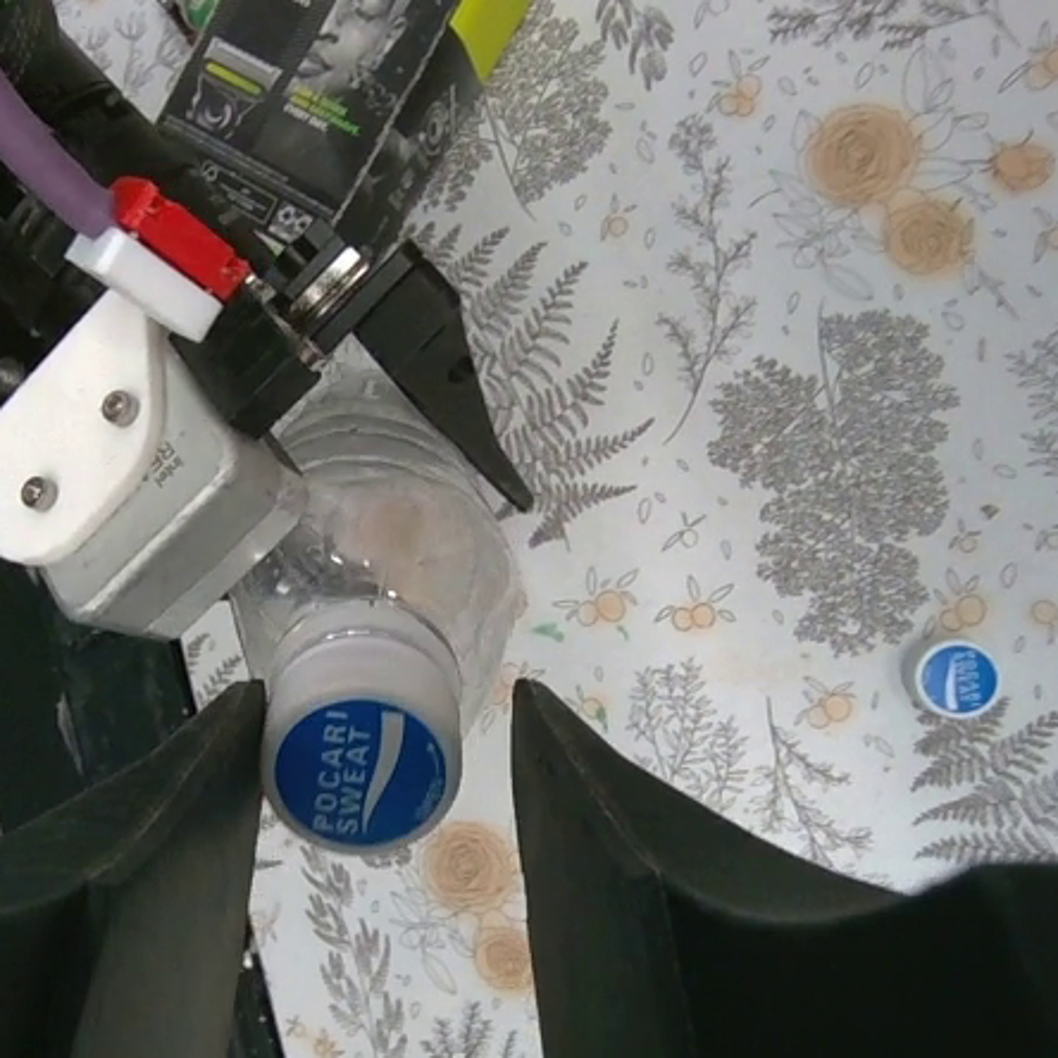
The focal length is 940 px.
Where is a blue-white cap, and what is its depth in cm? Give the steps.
Location: (956, 677)
Opposite edges: (954, 642), (954, 716)
Size in the image = 716 - 642 = 74 px
Actual size: about 2.7 cm
Distance from the camera = focal length * actual size / size in the image = 940 * 2.7 / 74 = 34.3 cm
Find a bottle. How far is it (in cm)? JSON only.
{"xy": [375, 620], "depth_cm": 14.6}
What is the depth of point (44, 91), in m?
0.191
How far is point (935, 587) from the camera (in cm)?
35.1
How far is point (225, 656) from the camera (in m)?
0.436
